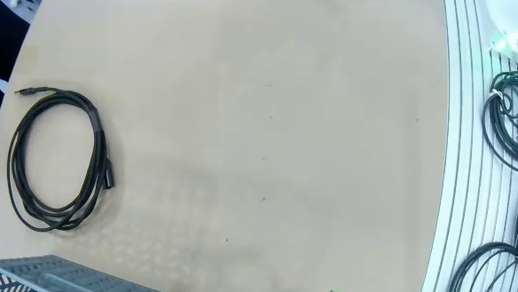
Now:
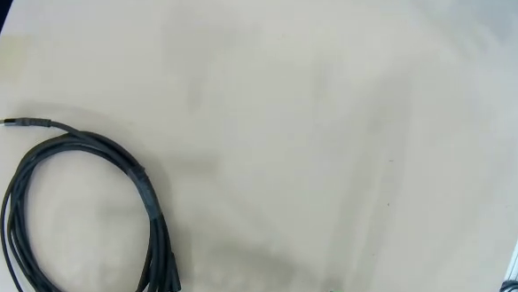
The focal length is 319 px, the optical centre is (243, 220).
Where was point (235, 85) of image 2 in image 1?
[153, 52]
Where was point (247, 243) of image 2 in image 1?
[160, 151]
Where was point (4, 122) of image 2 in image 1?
[19, 91]
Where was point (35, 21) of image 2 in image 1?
[42, 35]
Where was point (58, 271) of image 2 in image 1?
[40, 186]
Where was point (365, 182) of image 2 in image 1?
[249, 100]
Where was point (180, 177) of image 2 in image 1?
[118, 111]
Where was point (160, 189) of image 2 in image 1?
[106, 120]
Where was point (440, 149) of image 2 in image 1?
[317, 71]
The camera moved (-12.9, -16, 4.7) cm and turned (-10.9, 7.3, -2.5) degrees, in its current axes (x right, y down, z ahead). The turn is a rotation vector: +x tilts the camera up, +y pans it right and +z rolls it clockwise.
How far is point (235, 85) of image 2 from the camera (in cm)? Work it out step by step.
Same point in image 1: (153, 52)
Lens distortion: too large to triangulate
Estimated depth ≈ 22.6 cm
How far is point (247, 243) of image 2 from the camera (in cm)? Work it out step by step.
Same point in image 1: (160, 151)
Lens distortion: small
Corrected for the turn = (160, 151) rotated by (10.9, -7.3, 2.5) degrees = (113, 74)
Disparity in y = 74 - 243 = -169 px
Pixels from centre = 74 - 220 = -146 px
Depth = (focal length × move down - pixels from centre × move ahead) / disparity = (319 × (-16) - (-146) × 4.7) / (-169) = (-5104 - (-686.2)) / (-169) = -4417.8 / (-169) = 26.1 cm
